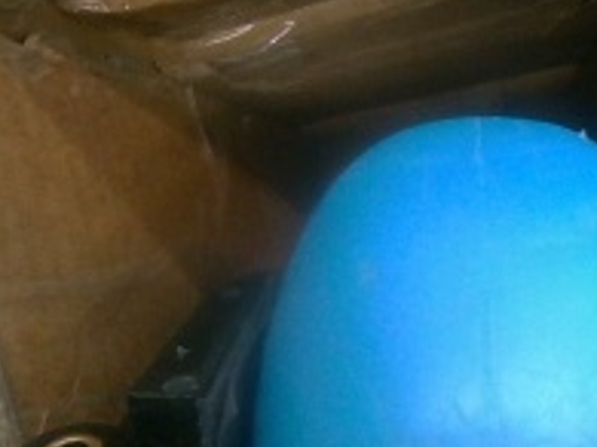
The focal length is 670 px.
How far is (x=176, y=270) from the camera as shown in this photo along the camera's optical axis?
4.58 inches

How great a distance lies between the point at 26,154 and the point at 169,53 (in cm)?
4.7

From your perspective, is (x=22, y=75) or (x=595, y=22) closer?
(x=22, y=75)

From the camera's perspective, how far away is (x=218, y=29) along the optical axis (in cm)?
12.8

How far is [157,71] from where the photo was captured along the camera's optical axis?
0.13 m

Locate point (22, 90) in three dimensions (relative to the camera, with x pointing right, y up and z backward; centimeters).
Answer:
(-3.4, 1.7, -9.2)

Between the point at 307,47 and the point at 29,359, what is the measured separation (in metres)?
0.09

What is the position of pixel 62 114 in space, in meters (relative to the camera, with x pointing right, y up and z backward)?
(-0.032, 0.015, -0.098)

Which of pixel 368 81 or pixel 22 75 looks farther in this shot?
pixel 368 81

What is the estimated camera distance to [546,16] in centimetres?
14.4

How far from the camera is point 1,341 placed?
0.254ft

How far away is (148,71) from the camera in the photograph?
0.12m

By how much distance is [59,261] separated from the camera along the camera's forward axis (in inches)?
3.53

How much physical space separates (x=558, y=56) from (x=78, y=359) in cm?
14.8

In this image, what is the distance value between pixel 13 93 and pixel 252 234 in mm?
67

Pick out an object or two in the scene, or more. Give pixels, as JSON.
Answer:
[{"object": "blue bottle", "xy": [491, 368]}]

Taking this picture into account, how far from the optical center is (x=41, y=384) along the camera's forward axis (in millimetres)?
75
